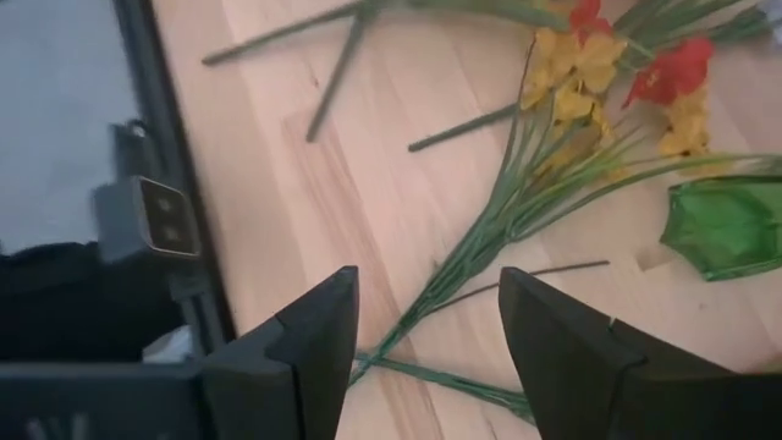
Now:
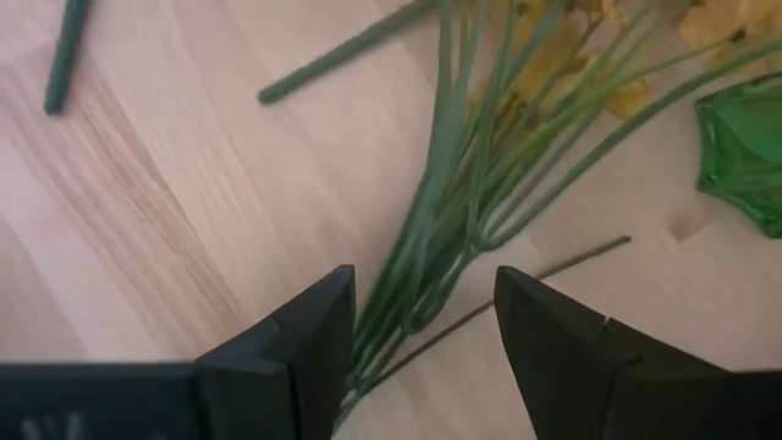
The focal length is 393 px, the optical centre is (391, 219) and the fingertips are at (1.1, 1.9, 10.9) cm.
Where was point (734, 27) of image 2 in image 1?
[684, 148]
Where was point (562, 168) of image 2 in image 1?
[567, 203]
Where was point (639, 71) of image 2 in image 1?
[627, 162]
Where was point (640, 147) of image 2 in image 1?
[626, 210]
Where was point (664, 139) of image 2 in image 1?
[642, 208]
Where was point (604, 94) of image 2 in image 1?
[600, 171]
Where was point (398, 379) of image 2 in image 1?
[454, 309]
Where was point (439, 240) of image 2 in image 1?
[490, 237]
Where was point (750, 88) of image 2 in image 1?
[699, 184]
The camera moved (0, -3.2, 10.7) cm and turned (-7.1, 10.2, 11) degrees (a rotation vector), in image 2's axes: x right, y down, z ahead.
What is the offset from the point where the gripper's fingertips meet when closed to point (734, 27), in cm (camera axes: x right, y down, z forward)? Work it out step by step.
Match in image 1: (684, 148)
Lens distortion: small
Corrected for the turn = (684, 148) rotated by (7.1, -10.2, -11) degrees = (574, 61)
Parallax in x = 574 - 734 = -160 px
Pixels from centre = 574 - 391 = 183 px
Depth = (focal length · move right - pixels from centre · move ahead) / parallax = (393 · 0 - 183 · 10.7) / (-160) = (0 - 1958.1) / (-160) = -1958.1 / (-160) = 12.2 cm
Right of the camera ≈ 10.8 cm
Down from the camera ≈ -6.0 cm
From the fingertips = (right, down, depth) - fingertips = (10.8, -6.0, 12.2) - (1.1, 1.9, 10.9) = (9.7, -7.9, 1.3) cm
Is that point where the fingertips would close? no
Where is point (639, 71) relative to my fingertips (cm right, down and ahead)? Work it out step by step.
Match in image 1: (627, 162)
Lens distortion: small
Corrected for the turn = (627, 162) rotated by (7.1, -10.2, -11) degrees = (528, 82)
Parallax in x = 528 - 639 = -111 px
Pixels from centre = 528 - 391 = 137 px
Depth = (focal length · move right - pixels from centre · move ahead) / parallax = (393 · 0 - 137 · 10.7) / (-111) = (0 - 1465.9) / (-111) = -1465.9 / (-111) = 13.2 cm
Right of the camera ≈ 8.5 cm
Down from the camera ≈ -5.0 cm
From the fingertips = (right, down, depth) - fingertips = (8.5, -5.0, 13.2) - (1.1, 1.9, 10.9) = (7.4, -6.9, 2.3) cm
Is that point where the fingertips would close? no
